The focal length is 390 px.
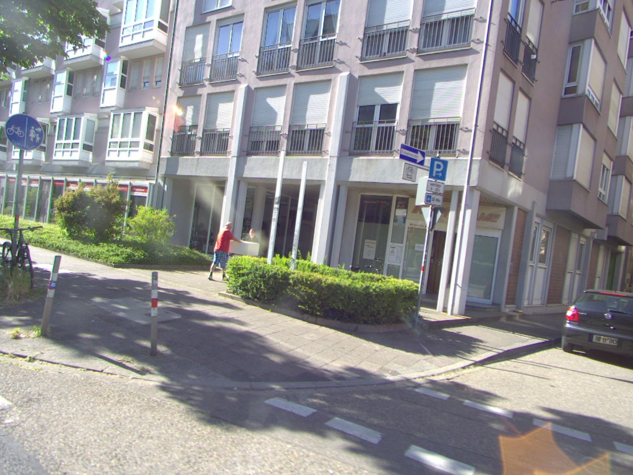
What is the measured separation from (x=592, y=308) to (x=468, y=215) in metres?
3.32

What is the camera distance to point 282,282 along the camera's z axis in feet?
24.8

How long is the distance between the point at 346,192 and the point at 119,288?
7.15m

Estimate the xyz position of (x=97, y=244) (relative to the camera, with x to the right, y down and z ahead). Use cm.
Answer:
(-690, 20, 1205)

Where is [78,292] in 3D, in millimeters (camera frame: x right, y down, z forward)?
(-4395, 977, 7030)

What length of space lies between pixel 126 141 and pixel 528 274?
1832 centimetres

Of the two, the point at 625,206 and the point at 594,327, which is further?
the point at 625,206

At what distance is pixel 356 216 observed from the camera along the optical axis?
13.8 m

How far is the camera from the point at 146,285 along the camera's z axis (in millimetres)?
8716

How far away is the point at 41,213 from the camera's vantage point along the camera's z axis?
67.0 feet

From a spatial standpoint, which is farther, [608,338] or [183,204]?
[183,204]

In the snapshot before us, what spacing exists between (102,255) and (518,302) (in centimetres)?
1314

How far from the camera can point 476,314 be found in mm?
11063

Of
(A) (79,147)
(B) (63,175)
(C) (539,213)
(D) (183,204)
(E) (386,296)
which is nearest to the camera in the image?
(E) (386,296)

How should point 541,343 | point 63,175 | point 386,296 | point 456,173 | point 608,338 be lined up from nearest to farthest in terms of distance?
point 386,296, point 608,338, point 541,343, point 456,173, point 63,175

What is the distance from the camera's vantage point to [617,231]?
19.5 m

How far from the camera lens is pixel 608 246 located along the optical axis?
22040 millimetres

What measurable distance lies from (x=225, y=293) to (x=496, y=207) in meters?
8.80

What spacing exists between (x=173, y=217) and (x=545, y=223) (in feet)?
48.5

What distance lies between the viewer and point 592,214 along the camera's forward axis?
1570 cm

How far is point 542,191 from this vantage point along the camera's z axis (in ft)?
44.9

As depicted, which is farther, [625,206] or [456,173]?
[625,206]

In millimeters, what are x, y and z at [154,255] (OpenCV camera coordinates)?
(-4983, 525, 11770)
